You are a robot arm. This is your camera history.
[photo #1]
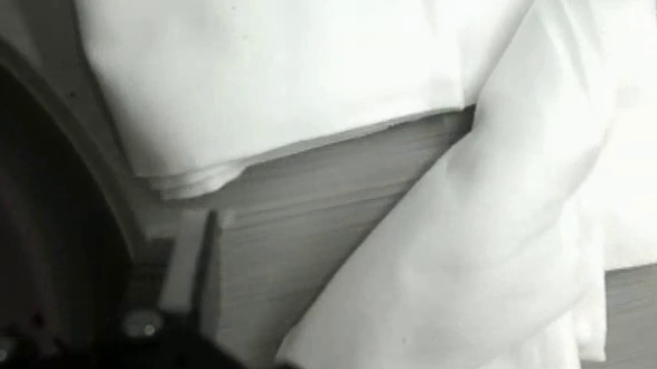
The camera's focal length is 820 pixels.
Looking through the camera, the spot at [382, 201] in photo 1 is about 13.0 inches away.
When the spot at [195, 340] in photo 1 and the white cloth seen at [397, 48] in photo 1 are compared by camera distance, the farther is the white cloth seen at [397, 48] in photo 1.
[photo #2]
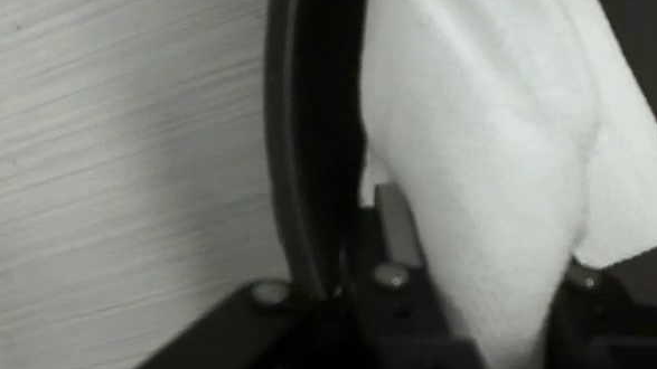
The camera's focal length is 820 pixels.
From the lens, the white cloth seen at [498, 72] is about 5.3 inches away.
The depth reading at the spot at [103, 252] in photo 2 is 10.2 inches.
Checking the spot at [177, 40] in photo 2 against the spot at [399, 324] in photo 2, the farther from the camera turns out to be the spot at [177, 40] in photo 2.
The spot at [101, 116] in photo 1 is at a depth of 11.6 inches.
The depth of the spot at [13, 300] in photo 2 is 10.7 inches.
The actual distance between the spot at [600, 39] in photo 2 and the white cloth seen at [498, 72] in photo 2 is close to 1.3 inches.
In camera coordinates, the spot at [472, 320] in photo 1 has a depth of 12.5 inches.
